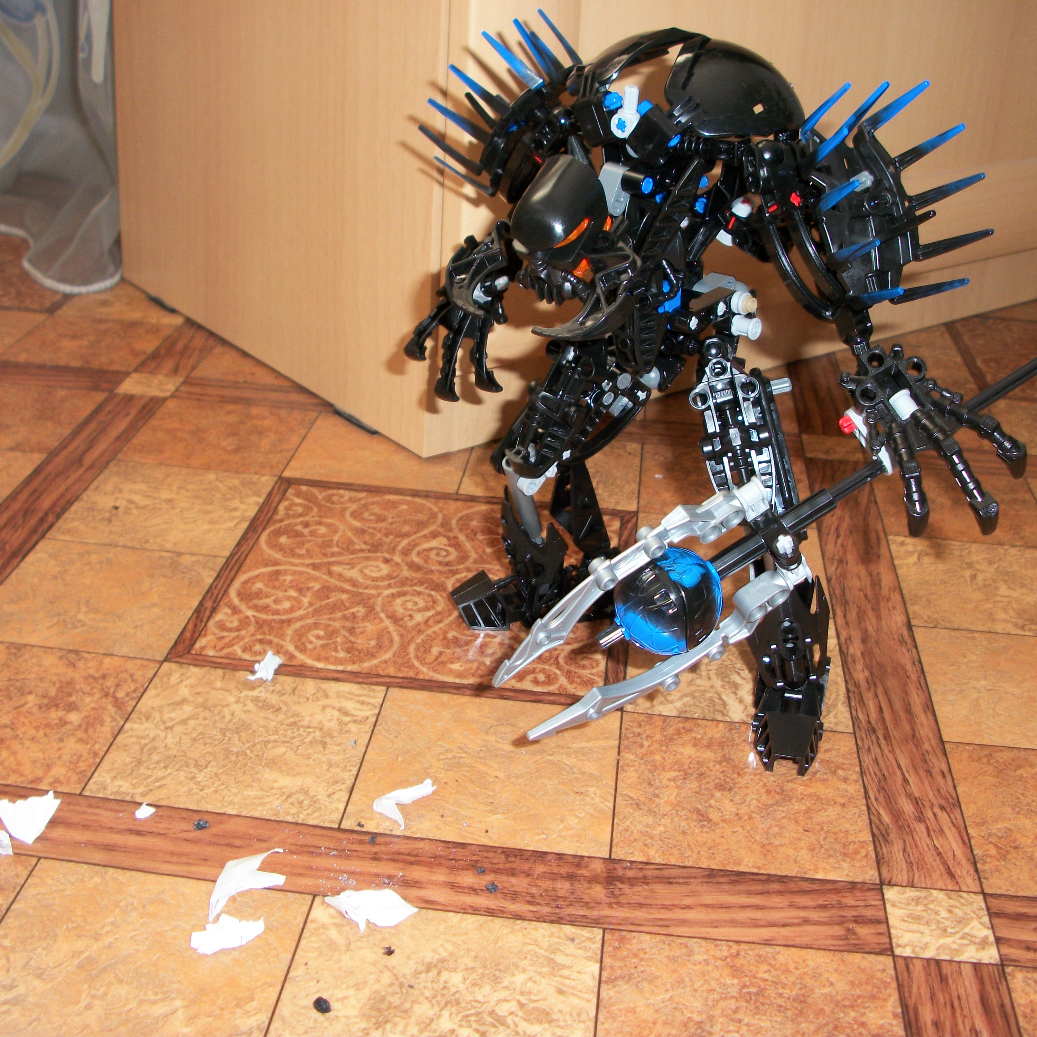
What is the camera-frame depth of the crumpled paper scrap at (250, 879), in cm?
40.6
